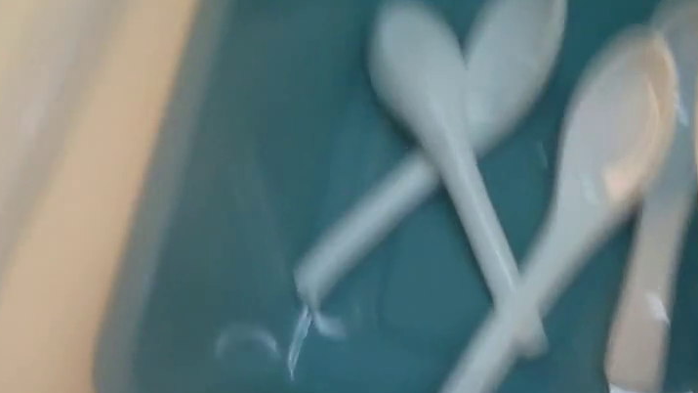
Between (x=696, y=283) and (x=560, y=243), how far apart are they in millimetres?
51

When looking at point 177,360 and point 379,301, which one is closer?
point 177,360

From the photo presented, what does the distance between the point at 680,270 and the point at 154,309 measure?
0.612 ft

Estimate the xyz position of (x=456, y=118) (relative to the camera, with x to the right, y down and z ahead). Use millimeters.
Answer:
(43, -31, 353)

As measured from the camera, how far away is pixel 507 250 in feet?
1.107

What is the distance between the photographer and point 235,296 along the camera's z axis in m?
0.334

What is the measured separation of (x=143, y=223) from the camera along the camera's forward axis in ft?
0.986

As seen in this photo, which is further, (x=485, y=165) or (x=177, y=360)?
(x=485, y=165)

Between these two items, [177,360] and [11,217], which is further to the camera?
[11,217]

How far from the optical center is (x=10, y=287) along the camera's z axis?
364 mm

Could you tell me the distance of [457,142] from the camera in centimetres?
35.0

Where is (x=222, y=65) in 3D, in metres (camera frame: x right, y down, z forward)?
(-0.044, -0.045, 0.318)

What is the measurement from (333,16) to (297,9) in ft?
0.084

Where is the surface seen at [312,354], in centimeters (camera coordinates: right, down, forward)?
(-1.5, 6.4, 35.9)

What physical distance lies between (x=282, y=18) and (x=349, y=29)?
0.154 ft

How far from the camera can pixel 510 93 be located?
349 mm

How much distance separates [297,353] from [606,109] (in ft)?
0.511

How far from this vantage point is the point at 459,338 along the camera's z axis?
34.0 centimetres

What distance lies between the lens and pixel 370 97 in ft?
1.272

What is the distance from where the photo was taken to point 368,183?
375 millimetres

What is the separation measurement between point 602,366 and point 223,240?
0.147 meters
